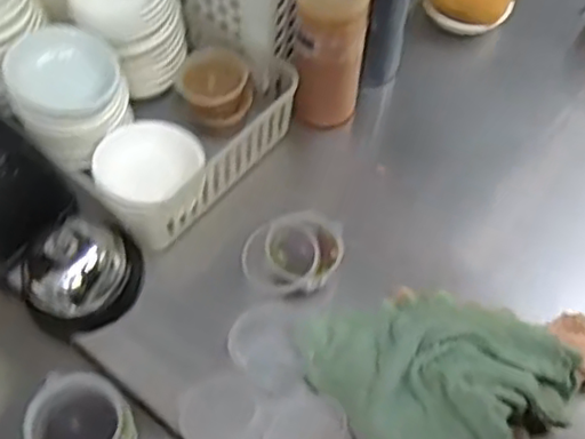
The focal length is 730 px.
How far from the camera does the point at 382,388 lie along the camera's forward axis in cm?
41.6

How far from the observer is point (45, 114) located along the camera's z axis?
467 mm

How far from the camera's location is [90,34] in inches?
19.36

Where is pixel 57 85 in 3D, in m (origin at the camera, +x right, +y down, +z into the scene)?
(-0.155, -0.089, 0.473)

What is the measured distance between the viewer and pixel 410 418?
0.408 meters

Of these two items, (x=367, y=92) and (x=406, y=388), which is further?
(x=367, y=92)

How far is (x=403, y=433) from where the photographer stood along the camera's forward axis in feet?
1.335

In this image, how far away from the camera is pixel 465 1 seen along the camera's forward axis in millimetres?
603

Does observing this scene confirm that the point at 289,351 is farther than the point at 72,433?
Yes

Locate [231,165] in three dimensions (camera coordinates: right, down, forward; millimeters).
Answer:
(-44, -39, 518)

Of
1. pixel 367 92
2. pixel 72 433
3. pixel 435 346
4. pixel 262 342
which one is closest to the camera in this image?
pixel 72 433

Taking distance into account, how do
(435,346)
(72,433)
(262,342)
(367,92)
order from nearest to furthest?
(72,433) → (435,346) → (262,342) → (367,92)

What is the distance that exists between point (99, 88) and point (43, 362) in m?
0.189

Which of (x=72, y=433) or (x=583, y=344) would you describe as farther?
(x=583, y=344)

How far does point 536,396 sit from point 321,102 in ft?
0.850

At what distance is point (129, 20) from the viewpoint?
509mm

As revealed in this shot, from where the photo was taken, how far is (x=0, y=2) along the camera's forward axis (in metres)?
0.493

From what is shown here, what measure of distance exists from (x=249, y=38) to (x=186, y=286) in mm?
195

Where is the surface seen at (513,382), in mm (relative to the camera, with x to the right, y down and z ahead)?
(125, 92, 414)

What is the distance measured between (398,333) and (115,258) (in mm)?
194

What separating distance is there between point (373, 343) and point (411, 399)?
42mm

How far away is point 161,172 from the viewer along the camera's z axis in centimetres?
49.4

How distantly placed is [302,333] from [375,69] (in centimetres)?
23.1
